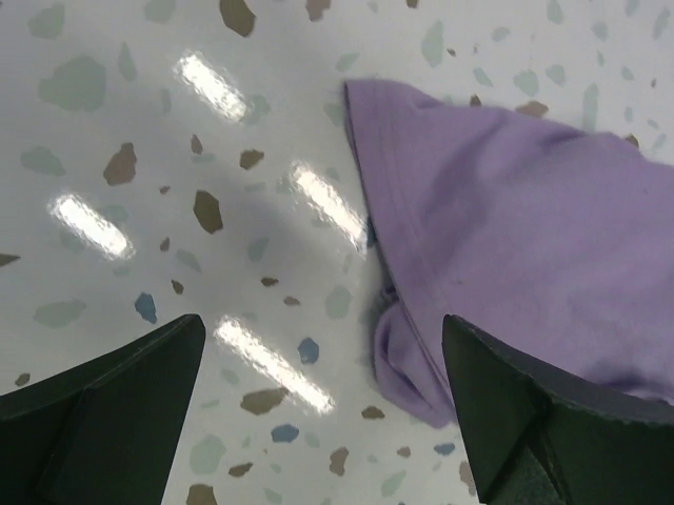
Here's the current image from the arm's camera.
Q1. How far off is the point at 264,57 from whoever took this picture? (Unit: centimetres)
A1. 19.2cm

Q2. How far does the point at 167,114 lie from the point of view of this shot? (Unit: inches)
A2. 7.3in

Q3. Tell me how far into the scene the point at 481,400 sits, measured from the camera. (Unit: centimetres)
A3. 10.7cm

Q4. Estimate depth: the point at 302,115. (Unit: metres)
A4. 0.202m

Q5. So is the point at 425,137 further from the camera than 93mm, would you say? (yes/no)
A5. yes

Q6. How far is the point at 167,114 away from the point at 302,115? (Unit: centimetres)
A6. 6.2cm

